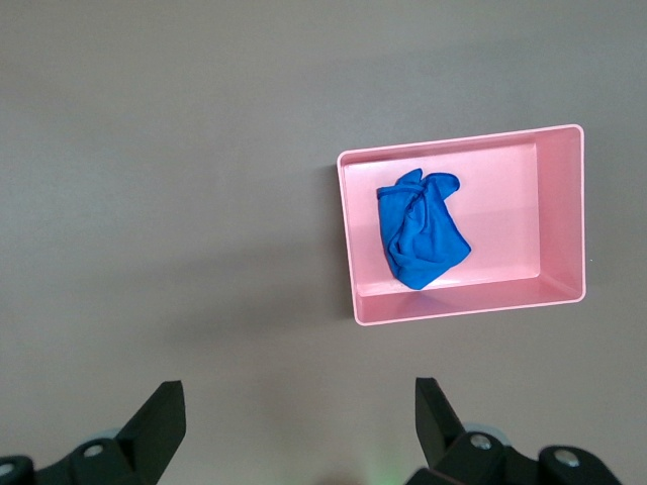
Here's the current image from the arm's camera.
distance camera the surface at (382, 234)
0.617 m.

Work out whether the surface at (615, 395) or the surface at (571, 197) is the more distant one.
The surface at (615, 395).

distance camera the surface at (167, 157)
0.613 m.

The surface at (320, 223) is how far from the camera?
0.626 m.

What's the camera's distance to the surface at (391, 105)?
0.594 m.

